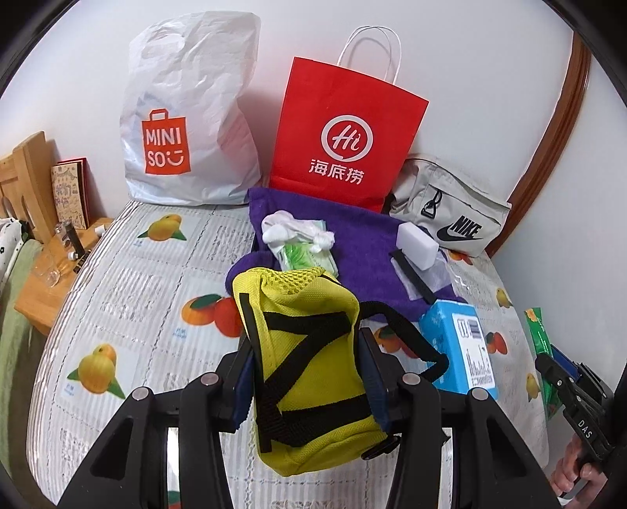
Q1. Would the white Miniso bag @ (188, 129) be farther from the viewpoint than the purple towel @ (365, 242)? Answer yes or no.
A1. No

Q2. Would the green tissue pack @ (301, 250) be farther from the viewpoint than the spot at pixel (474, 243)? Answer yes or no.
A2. No

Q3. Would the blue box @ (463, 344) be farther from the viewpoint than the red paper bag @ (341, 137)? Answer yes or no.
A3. No

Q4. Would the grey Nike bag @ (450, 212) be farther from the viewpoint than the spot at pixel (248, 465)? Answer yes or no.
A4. Yes

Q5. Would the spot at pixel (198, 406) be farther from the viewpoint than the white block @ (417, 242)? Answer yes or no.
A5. No

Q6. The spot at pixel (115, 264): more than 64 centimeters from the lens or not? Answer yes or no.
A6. No

